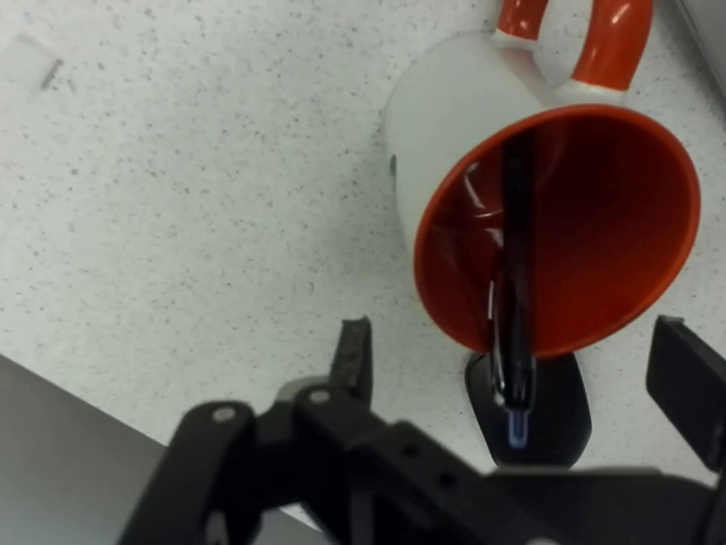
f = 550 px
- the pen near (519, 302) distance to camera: 17.2 centimeters.
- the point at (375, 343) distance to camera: 29.5 centimeters.
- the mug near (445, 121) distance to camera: 15.9 centimeters.
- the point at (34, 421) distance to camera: 35.2 centimeters.
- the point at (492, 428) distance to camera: 30.5 centimeters.
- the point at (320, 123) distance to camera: 22.8 centimeters.
